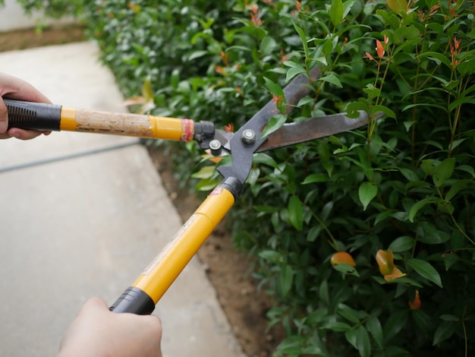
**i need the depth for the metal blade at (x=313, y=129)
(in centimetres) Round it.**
99 cm, roughly.

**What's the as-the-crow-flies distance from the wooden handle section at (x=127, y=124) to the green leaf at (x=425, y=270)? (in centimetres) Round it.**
Around 47 cm.

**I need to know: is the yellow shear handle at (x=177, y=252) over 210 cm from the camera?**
No

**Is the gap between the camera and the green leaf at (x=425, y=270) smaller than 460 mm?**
No

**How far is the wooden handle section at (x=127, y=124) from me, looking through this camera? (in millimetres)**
Somewhere near 998 mm.

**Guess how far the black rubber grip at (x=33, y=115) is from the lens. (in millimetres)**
The black rubber grip at (x=33, y=115) sits about 983 mm away.

